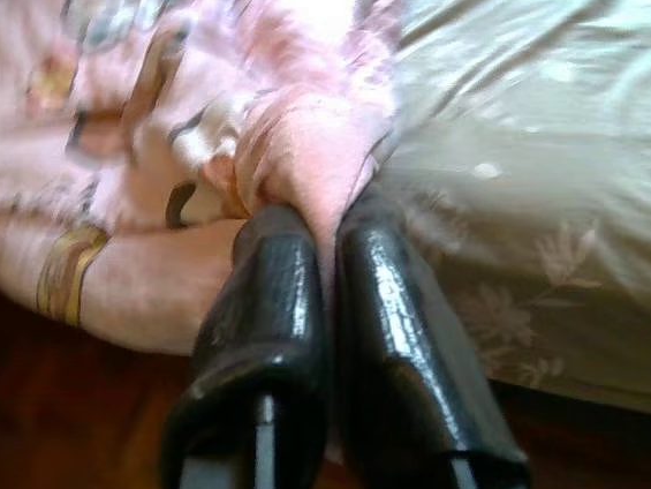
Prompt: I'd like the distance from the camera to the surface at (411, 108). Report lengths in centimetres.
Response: Roughly 51.1cm from the viewpoint.

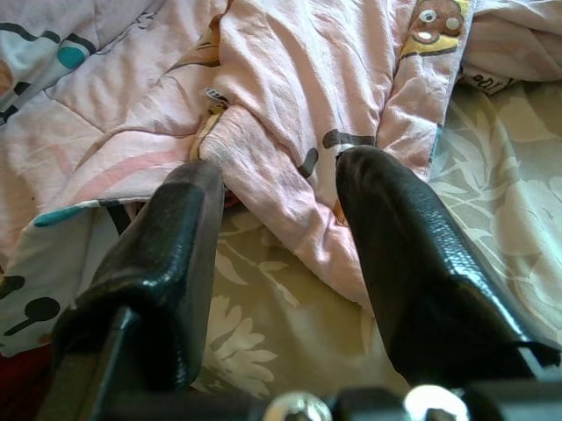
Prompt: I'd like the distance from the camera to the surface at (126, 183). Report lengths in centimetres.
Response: Roughly 21.6cm from the viewpoint.

